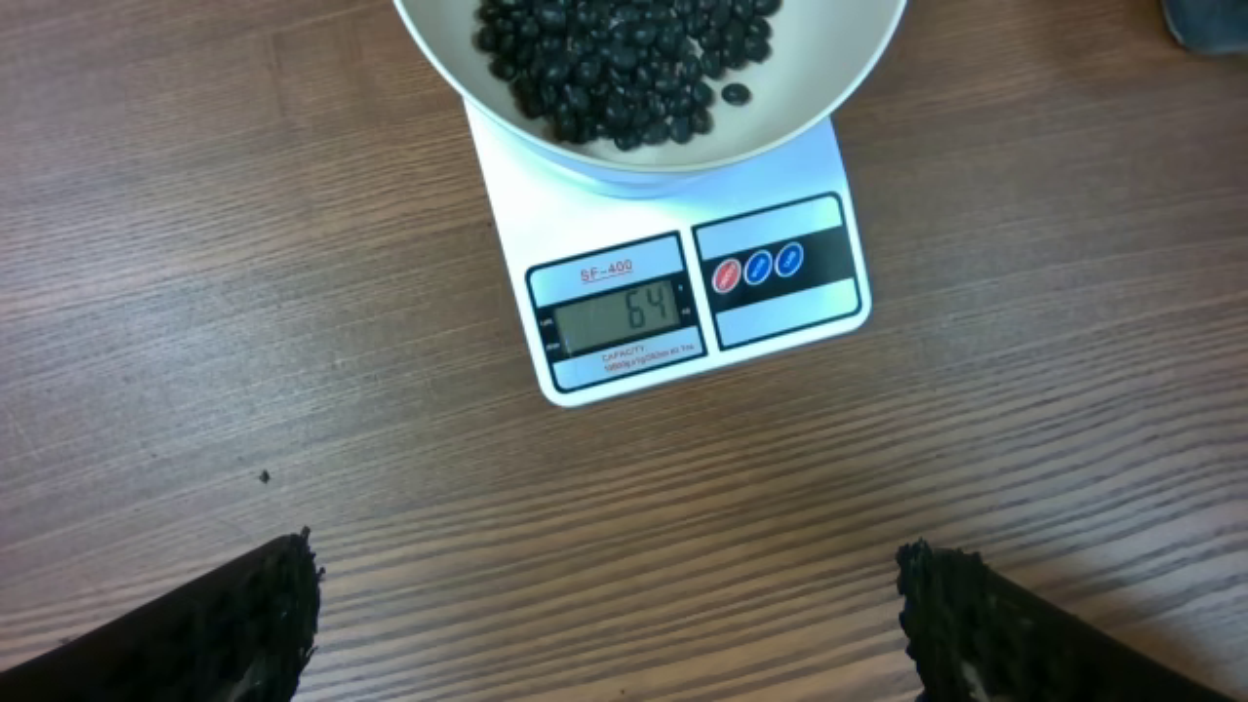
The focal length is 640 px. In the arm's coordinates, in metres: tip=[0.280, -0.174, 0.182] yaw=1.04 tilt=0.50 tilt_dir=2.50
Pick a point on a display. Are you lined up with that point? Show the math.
Display: pixel (605, 320)
Where the gripper would land: (595, 442)
Offset right in the picture ≈ 0.003 m
Offset up in the picture ≈ 0.054 m
Picture right, in the arm's axes = (cos(yaw), sin(yaw)) = (cos(1.04), sin(1.04)) = (0.506, 0.862)
Picture up, in the arm's axes = (-sin(yaw), cos(yaw)) = (-0.862, 0.506)
Move = offset right * picture right + offset up * picture up = 0.003 * (0.506, 0.862) + 0.054 * (-0.862, 0.506) = (-0.045, 0.030) m
Goal = tip + move = (0.280, -0.174) + (-0.045, 0.030) = (0.235, -0.144) m
Distance to move = sqrt((-0.045)^2 + 0.030^2) = 0.054 m
Lined up (within 0.02 m)? 0.054 >= 0.02, so no
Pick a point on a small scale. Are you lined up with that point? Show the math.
Small scale: pixel (683, 281)
Where the gripper would land: (595, 442)
Offset right in the picture ≈ 0.036 m
Offset up in the picture ≈ 0.071 m
Picture right, in the arm's axes = (cos(yaw), sin(yaw)) = (cos(1.04), sin(1.04)) = (0.506, 0.862)
Picture up, in the arm's axes = (-sin(yaw), cos(yaw)) = (-0.862, 0.506)
Move = offset right * picture right + offset up * picture up = 0.036 * (0.506, 0.862) + 0.071 * (-0.862, 0.506) = (-0.043, 0.067) m
Goal = tip + move = (0.280, -0.174) + (-0.043, 0.067) = (0.237, -0.107) m
Distance to move = sqrt((-0.043)^2 + 0.067^2) = 0.080 m
Lined up (within 0.02 m)? 0.080 >= 0.02, so no
